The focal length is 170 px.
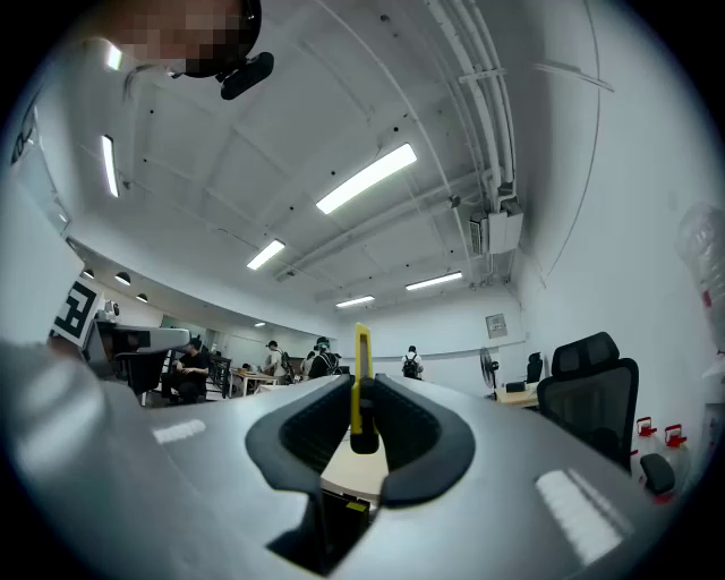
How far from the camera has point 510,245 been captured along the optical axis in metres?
2.341

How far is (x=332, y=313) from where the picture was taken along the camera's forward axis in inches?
253.37

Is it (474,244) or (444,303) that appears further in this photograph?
(444,303)

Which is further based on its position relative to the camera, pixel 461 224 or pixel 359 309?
pixel 359 309

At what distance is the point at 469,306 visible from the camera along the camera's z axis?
430.4 centimetres

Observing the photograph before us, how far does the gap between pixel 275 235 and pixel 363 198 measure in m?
2.041

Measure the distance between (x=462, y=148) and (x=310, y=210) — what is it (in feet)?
8.444

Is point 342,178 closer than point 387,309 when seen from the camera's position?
Yes

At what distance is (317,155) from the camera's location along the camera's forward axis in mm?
1993

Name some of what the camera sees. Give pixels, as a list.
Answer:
- slim yellow utility knife [359,384]

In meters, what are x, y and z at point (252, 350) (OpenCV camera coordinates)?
(-4.398, 2.461, 5.979)

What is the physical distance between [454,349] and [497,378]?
4.504 ft

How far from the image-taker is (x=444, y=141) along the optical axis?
1.663m

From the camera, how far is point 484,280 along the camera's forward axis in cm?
405.6

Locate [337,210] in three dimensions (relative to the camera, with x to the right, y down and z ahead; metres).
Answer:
(-0.429, -1.398, 2.828)

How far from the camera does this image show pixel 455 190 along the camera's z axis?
88.15 inches

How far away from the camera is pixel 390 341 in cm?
538.2

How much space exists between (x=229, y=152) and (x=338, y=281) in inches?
155.06
